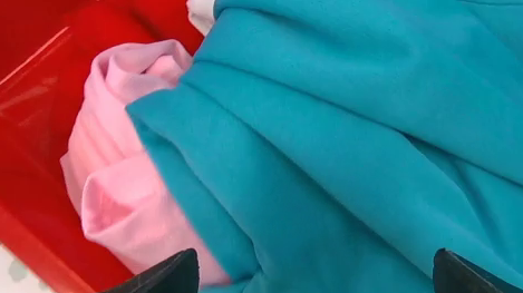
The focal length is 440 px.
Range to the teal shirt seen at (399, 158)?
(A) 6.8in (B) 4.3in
A
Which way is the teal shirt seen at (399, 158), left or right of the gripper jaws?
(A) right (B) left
A
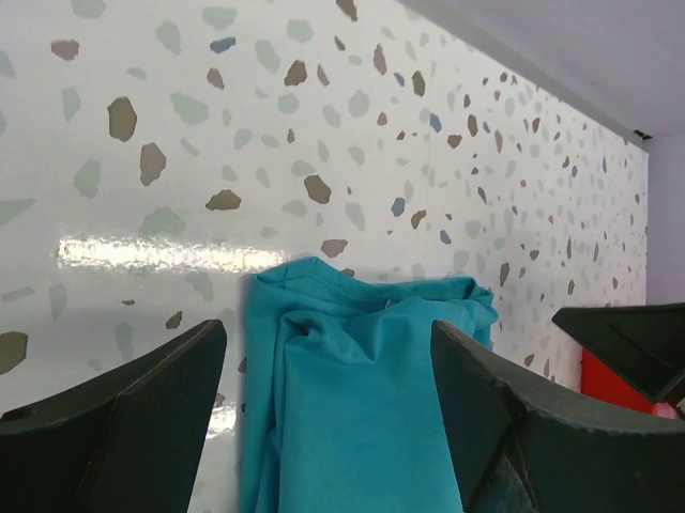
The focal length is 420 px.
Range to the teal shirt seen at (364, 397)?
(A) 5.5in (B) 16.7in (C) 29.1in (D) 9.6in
D
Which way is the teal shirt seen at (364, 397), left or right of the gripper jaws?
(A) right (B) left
A
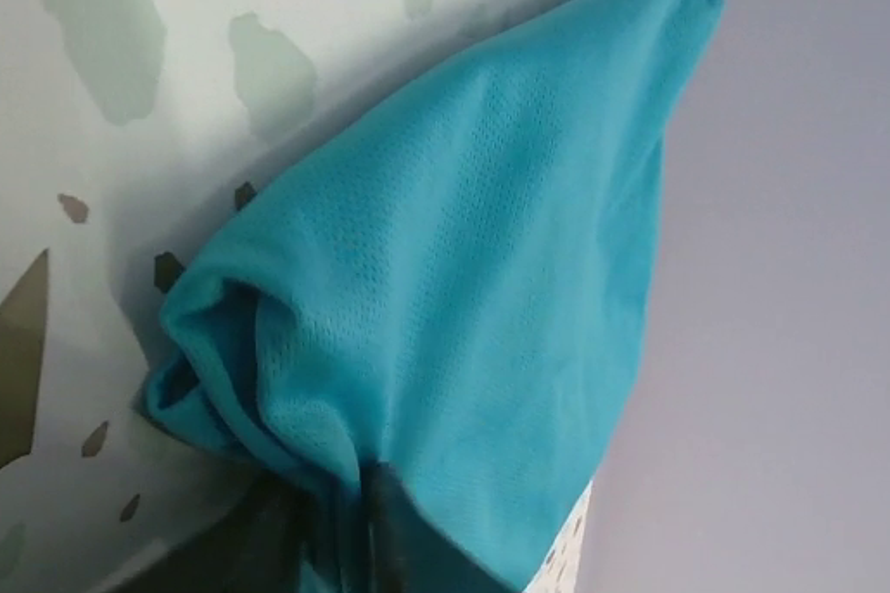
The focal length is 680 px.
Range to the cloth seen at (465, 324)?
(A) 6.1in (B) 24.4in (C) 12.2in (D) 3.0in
A
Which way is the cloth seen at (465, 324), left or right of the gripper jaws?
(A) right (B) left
A
